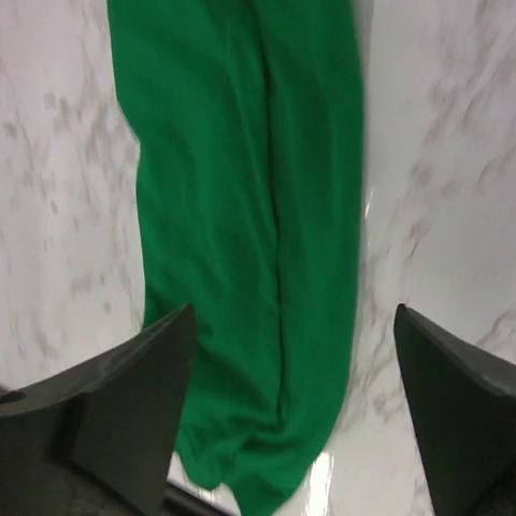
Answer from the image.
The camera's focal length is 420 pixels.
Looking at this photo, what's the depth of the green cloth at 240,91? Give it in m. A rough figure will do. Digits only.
0.26

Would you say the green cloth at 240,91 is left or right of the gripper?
left

